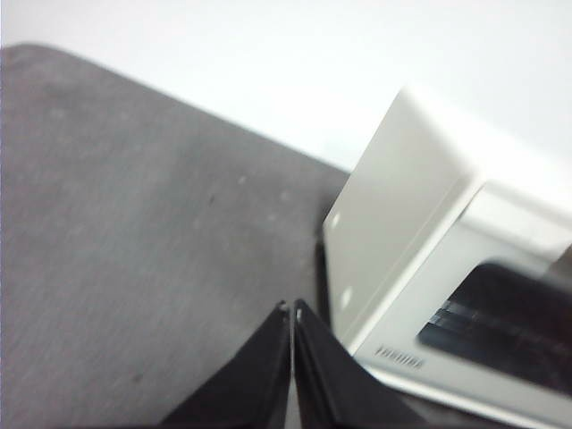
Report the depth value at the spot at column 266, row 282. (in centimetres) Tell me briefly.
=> From the viewpoint of this photo, the spot at column 266, row 282 is 40.0 cm away.
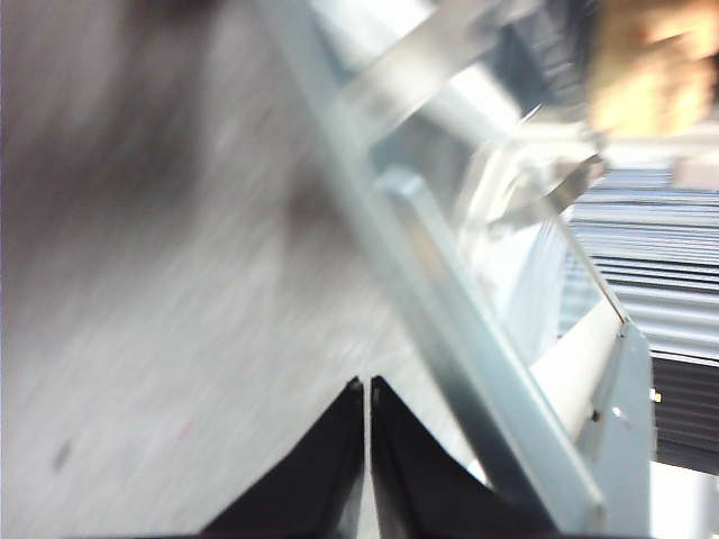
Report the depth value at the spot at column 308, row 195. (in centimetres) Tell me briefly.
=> From the viewpoint of this photo, the spot at column 308, row 195 is 22.3 cm away.
